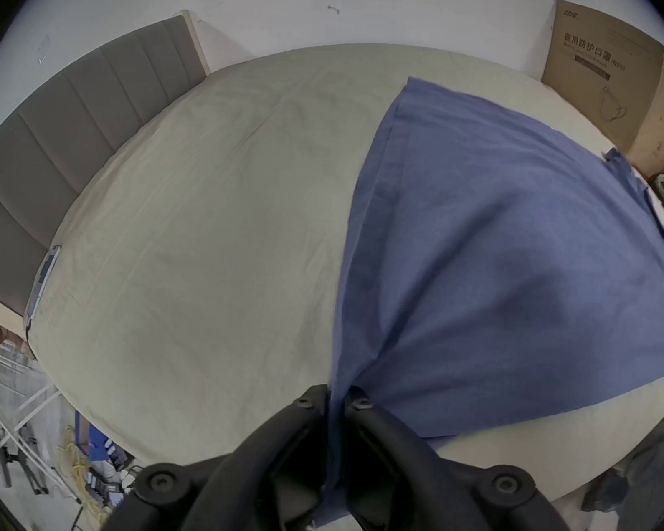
Estimate, in the real 3D scene, the distance from the spot at pixel (243, 382) to the spot at pixel (397, 149). I need it in cm. -> Looks like 23.9 cm.
how much farther is the spot at pixel (369, 110) compared to the spot at pixel (171, 198)
I need it in cm. -> 4.3 cm farther.
The spot at pixel (246, 108) closer than the spot at pixel (243, 382)? -> No
Measure how far the spot at pixel (171, 198) and the spot at pixel (340, 92) are from each other. I need it in cm. -> 28.9 cm
From the camera's viewpoint, is the spot at pixel (150, 269) closer in than the spot at pixel (340, 92)? -> Yes
Can you tell how far the spot at pixel (397, 149) is from the camera? I need it in cm. -> Around 21.5 cm.
